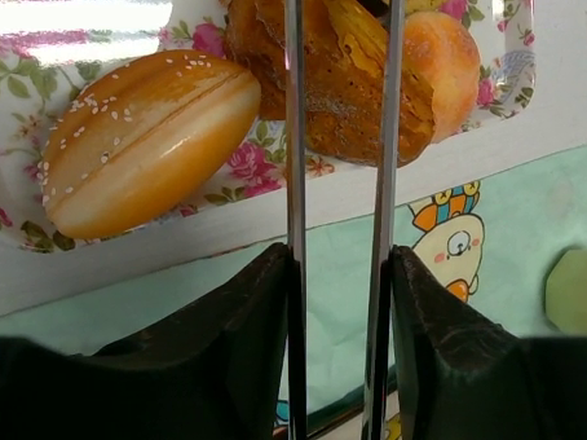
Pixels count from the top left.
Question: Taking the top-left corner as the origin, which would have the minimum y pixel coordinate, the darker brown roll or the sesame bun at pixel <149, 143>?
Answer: the darker brown roll

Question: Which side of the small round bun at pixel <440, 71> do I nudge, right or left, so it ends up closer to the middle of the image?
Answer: right

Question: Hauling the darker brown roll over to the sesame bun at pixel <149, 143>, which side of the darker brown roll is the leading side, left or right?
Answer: left

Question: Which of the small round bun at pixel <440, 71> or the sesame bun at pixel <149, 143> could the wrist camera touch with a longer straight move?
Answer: the small round bun

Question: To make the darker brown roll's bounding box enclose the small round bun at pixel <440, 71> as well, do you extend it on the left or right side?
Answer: right

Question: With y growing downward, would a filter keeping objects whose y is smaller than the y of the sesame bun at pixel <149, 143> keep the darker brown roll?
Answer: yes

